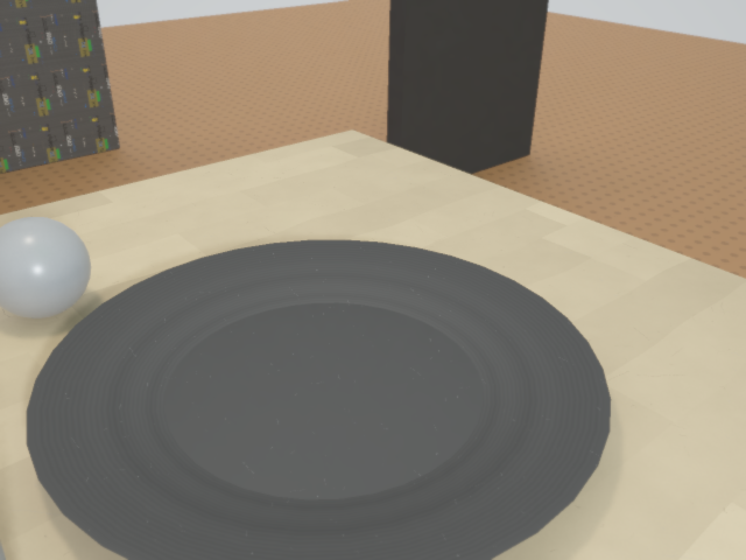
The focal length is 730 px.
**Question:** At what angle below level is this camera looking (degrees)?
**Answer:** 29

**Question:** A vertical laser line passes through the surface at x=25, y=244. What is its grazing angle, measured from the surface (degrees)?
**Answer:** 53

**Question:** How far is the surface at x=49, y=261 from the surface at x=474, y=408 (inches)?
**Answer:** 9

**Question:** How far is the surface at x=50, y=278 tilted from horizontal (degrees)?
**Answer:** 79

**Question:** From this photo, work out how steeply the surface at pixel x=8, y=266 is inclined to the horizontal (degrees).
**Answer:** 62

